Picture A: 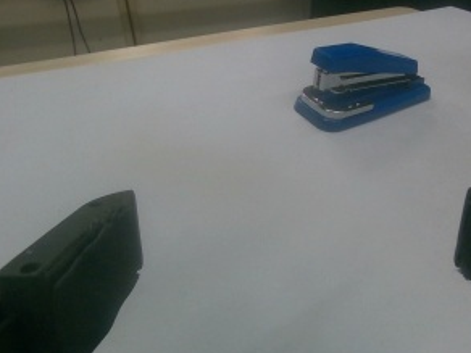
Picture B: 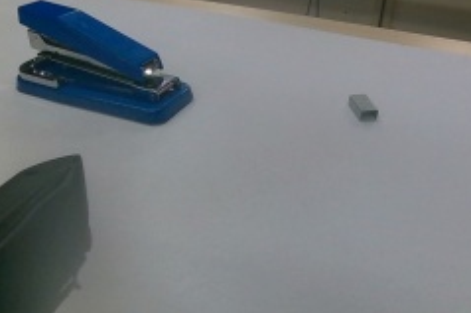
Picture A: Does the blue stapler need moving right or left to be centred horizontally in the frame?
Left.
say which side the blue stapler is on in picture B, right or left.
Left.
